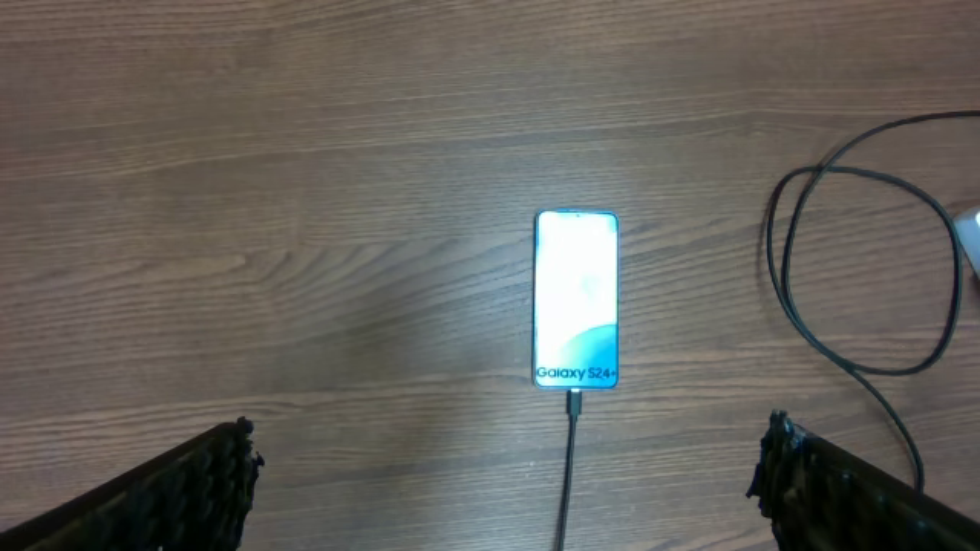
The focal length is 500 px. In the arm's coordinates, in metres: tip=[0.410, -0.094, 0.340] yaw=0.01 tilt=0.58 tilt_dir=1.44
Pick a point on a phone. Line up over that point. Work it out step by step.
Phone: at (576, 234)
Where the gripper would land: (451, 361)
Error right in the picture ≈ 0.110 m
Error up in the picture ≈ 0.114 m
Picture right, in the arm's axes = (cos(yaw), sin(yaw)) = (cos(0.01), sin(0.01)) = (1.000, 0.010)
Picture up, in the arm's axes = (-sin(yaw), cos(yaw)) = (-0.010, 1.000)
Move = error right × picture right + error up × picture up = 0.110 × (1.000, 0.010) + 0.114 × (-0.010, 1.000) = (0.109, 0.115) m
Goal = tip + move = (0.410, -0.094) + (0.109, 0.115) = (0.519, 0.021) m
Distance to move = √(0.109² + 0.115²) = 0.158 m
Already lined up (within 0.02 m)? 0.158 ≥ 0.02, so no
